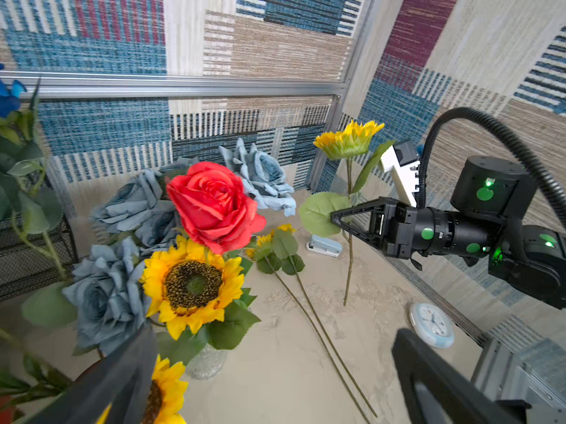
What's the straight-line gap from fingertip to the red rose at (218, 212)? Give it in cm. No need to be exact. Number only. 12
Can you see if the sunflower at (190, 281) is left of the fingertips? Yep
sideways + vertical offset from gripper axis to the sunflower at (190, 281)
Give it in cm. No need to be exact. left by 9, down by 7
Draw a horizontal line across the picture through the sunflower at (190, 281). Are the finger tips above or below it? Below
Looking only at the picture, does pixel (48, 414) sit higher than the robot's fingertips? Nope
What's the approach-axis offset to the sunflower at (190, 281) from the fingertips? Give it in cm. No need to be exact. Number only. 11
